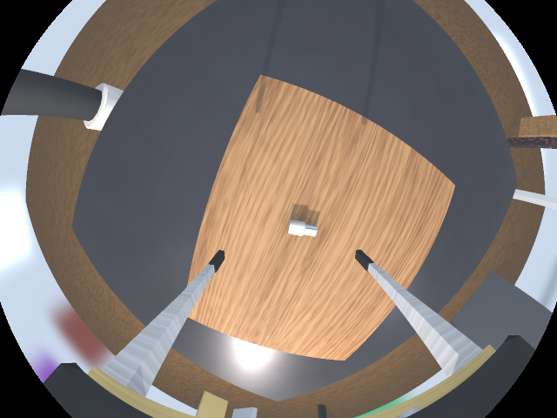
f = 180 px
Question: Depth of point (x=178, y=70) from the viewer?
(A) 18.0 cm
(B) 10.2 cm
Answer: A

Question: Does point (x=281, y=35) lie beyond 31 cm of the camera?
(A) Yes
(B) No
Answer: B

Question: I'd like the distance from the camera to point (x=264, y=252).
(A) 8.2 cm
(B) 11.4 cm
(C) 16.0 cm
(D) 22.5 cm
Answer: D

